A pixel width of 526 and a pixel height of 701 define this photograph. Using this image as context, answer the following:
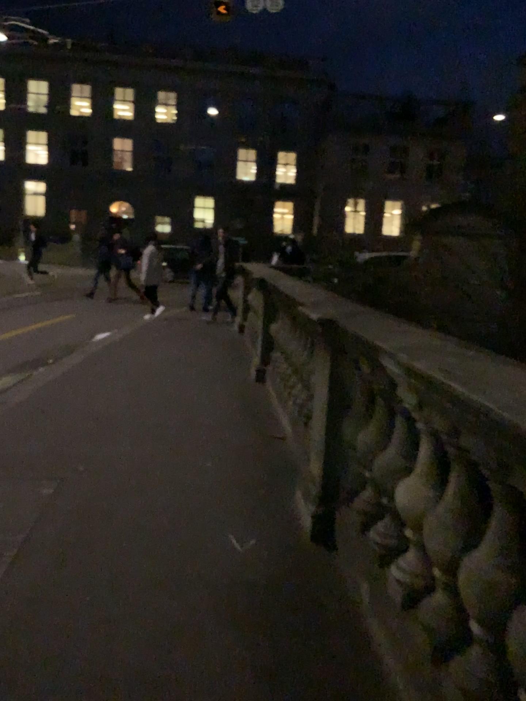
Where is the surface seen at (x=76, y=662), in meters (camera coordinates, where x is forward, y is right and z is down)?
(1.86, -0.58, 1.01)

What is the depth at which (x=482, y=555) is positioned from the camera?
1.45 m

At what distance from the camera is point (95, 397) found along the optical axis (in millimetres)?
4852

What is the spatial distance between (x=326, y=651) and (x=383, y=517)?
587mm

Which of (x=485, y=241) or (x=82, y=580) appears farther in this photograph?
(x=82, y=580)

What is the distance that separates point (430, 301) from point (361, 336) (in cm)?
58

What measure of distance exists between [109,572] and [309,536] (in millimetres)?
905

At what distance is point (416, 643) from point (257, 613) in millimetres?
616

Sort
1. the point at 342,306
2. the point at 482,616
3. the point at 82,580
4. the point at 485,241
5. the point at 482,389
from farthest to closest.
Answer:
the point at 342,306, the point at 82,580, the point at 485,241, the point at 482,616, the point at 482,389

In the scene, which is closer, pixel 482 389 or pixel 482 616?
pixel 482 389

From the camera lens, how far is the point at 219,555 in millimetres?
2533

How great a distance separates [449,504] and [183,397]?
3386 mm

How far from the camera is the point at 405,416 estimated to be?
6.99 feet

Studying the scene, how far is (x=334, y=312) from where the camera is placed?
8.85 feet

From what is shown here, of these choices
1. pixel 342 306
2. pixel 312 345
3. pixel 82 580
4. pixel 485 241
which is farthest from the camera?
pixel 312 345

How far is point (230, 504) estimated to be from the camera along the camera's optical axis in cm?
305

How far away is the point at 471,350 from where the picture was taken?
1.74 metres

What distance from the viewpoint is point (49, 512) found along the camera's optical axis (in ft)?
9.43

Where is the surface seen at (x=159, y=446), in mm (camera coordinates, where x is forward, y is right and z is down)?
(3834, -672, 676)

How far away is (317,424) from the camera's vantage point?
10.6ft

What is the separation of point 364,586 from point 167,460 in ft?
5.56

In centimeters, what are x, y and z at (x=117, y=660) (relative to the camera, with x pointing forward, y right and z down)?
(188, -46, 101)
